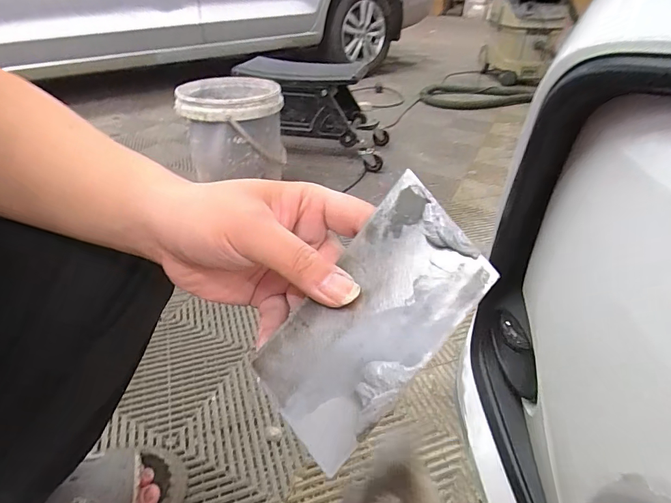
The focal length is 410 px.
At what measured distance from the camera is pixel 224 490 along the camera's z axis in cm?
56.9

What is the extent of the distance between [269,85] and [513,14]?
137.6 cm

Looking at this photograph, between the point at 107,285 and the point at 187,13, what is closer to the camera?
the point at 107,285

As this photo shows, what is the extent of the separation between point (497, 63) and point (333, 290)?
2.38 metres

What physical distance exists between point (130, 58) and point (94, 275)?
1672 mm

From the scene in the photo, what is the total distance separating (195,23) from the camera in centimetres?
176.0

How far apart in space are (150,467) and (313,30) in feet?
6.09

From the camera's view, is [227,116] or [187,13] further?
[187,13]

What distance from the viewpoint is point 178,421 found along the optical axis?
2.145 ft

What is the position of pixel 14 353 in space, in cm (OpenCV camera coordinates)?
(-27.7, 8.8, 35.1)

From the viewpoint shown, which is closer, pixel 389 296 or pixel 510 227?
pixel 389 296

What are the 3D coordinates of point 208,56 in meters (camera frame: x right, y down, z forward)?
(-0.567, -0.874, 1.828)

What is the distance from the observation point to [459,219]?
120.2 centimetres

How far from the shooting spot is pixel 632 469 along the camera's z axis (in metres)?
0.21

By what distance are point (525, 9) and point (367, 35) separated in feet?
2.43

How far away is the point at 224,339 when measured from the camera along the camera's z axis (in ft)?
2.62

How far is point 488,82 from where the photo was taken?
81.25 inches

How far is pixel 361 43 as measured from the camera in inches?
85.23

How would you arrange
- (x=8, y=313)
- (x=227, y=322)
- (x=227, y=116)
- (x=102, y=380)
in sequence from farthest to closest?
1. (x=227, y=116)
2. (x=227, y=322)
3. (x=102, y=380)
4. (x=8, y=313)

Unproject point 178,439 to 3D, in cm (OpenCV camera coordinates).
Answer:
(-24.0, 28.8, 62.6)

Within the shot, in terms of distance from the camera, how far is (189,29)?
1.72 meters

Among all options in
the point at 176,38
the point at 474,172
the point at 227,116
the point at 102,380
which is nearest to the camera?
the point at 102,380

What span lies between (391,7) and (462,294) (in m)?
2.16
